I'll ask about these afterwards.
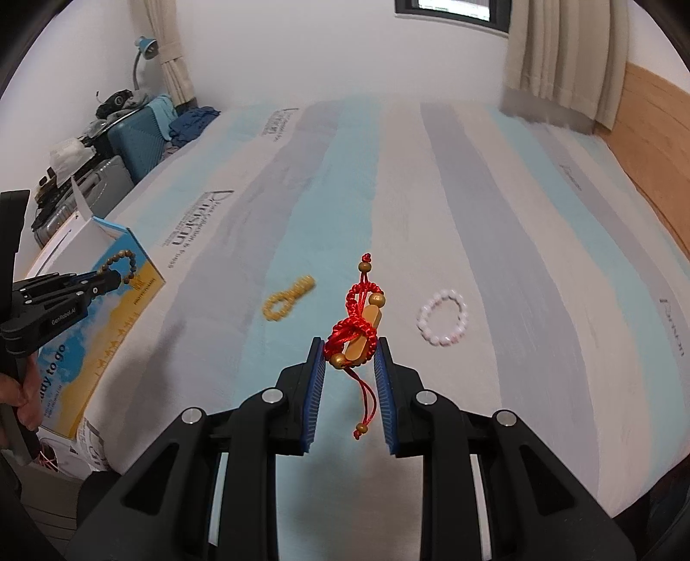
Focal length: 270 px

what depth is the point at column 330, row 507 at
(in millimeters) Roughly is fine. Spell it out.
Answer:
One hundred eighty-three millimetres.
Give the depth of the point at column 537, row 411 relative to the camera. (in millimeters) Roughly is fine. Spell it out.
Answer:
Two hundred twenty-two millimetres.
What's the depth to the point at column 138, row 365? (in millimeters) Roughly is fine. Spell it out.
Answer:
Two hundred sixty-eight millimetres.
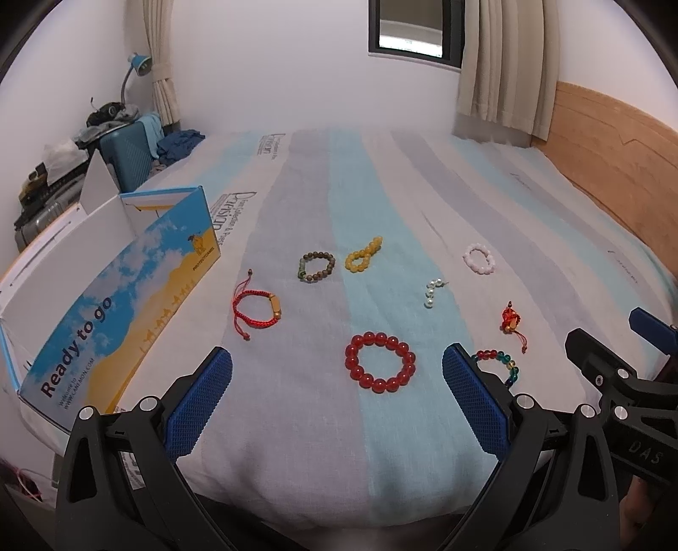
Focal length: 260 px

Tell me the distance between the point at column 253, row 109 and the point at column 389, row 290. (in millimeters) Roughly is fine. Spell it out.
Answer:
One thousand one hundred eighty-seven millimetres.
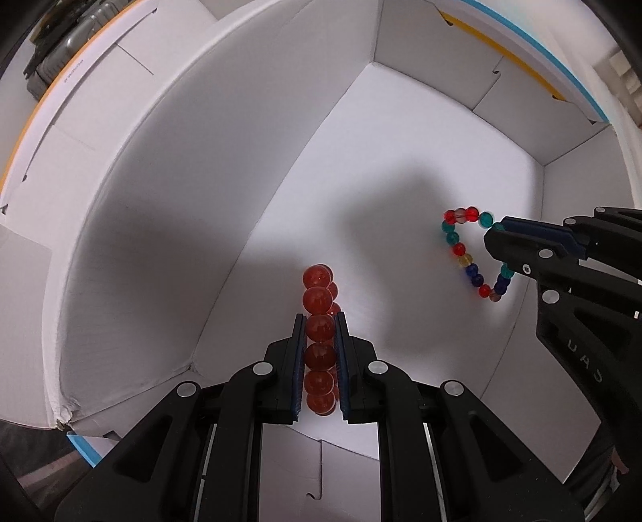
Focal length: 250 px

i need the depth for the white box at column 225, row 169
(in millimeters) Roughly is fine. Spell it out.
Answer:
One hundred two millimetres.
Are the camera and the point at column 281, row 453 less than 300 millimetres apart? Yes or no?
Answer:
Yes.
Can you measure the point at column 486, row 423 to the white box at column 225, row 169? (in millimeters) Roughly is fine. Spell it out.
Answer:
One hundred thirty-seven millimetres.
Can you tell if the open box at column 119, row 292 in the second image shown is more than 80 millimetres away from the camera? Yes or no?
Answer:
Yes.
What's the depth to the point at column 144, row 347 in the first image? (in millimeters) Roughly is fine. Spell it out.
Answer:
Two hundred eighty-six millimetres.
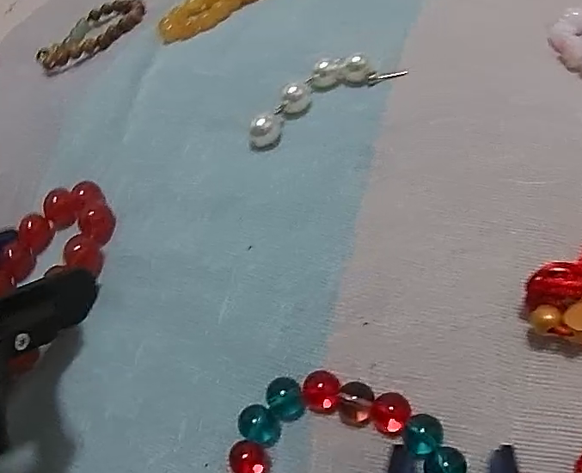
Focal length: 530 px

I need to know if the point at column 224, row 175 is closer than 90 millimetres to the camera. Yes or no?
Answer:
No.
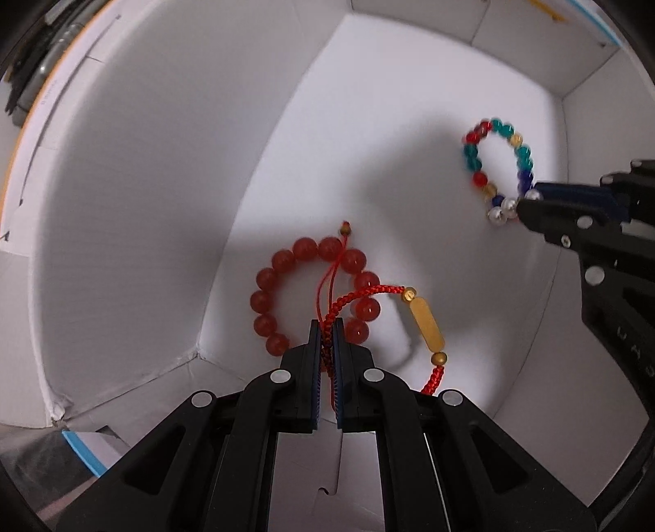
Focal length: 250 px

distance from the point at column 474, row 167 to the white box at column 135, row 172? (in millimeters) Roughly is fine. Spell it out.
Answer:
One hundred seventy-five millimetres.
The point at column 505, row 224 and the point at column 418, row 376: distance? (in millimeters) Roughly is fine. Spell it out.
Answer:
One hundred eleven millimetres.
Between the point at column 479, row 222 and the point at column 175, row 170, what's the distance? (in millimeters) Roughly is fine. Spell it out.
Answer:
One hundred sixty-six millimetres.
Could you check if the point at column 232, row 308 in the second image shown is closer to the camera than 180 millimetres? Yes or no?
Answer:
No.
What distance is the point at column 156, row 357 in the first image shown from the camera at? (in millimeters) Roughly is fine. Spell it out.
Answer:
Two hundred seventy-seven millimetres.
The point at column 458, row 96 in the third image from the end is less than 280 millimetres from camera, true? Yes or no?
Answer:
Yes.
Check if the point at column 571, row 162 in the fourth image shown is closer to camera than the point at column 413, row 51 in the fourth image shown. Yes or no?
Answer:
Yes.
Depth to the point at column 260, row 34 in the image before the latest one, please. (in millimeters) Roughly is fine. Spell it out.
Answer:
Two hundred thirty-nine millimetres.
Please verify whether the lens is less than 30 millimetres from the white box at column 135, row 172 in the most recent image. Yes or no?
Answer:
No.
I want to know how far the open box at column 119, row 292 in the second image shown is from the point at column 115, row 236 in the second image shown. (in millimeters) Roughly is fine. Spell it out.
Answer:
Two hundred sixty-six millimetres.
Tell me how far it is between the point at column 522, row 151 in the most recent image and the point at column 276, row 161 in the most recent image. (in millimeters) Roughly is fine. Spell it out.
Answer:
One hundred seventy-one millimetres.
